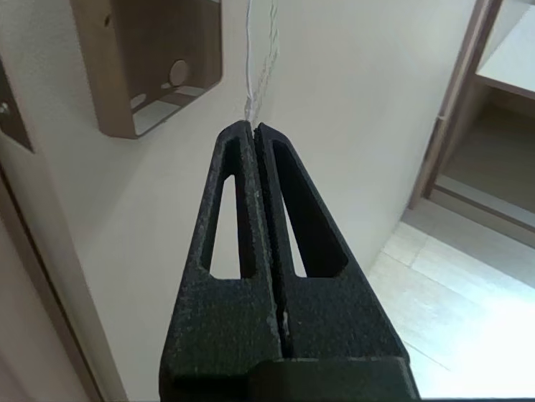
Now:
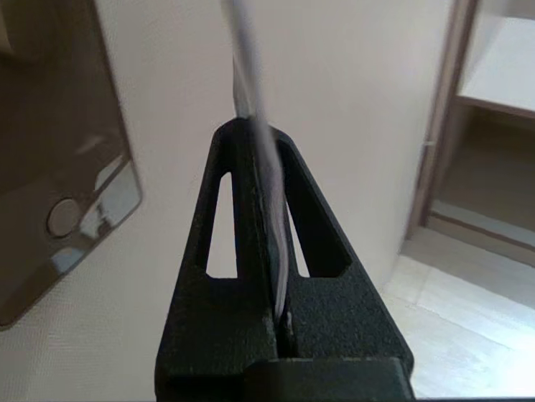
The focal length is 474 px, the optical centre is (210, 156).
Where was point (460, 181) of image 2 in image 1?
[466, 159]
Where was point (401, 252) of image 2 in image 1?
[402, 219]
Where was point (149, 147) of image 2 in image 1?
[226, 49]
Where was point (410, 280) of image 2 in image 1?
[408, 244]
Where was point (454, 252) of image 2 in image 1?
[451, 224]
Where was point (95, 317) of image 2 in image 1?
[173, 175]
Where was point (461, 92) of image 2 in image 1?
[478, 71]
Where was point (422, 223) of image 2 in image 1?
[425, 195]
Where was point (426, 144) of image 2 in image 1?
[439, 118]
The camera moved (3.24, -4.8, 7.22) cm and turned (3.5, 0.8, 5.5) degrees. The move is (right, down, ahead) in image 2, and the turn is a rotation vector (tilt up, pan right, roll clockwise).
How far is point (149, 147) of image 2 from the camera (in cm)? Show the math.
In image 1: (226, 49)
Lens distortion: small
With the camera's turn undone = (226, 49) rotated by (-3.5, -0.8, -5.5) degrees = (210, 78)
Disparity in y = 78 - 147 = -69 px
Pixels from centre = 78 - 156 = -78 px
Depth = (focal length · move down - pixels from centre · move ahead) / disparity = (474 · (-4.8) - (-78) · 7.22) / (-69) = (-2275.2 - (-563.16)) / (-69) = -1712.04 / (-69) = 24.8 cm
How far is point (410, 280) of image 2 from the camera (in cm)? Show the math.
In image 1: (408, 244)
Lens distortion: small
With the camera's turn undone = (408, 244) rotated by (-3.5, -0.8, -5.5) degrees = (412, 254)
Disparity in y = 254 - 280 = -26 px
Pixels from centre = 254 - 156 = 98 px
Depth = (focal length · move down - pixels from centre · move ahead) / disparity = (474 · (-4.8) - 98 · 7.22) / (-26) = (-2275.2 - 707.56) / (-26) = -2982.76 / (-26) = 114.7 cm
